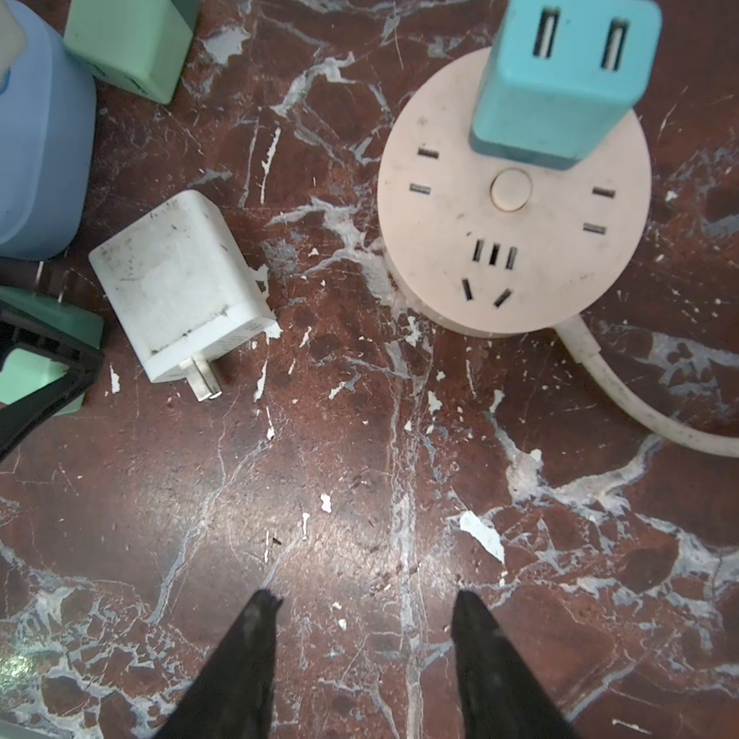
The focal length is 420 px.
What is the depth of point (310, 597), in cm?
20.2
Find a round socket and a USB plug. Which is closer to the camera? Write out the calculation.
Round socket: pixel (449, 210), depth ≈ 15.9 cm
USB plug: pixel (563, 84), depth ≈ 11.2 cm
Compare the depths: 11.2 < 15.9
Answer: USB plug
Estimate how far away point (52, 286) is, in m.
0.21
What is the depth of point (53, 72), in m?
0.17
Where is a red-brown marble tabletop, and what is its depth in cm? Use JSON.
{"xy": [359, 512], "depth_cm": 19.8}
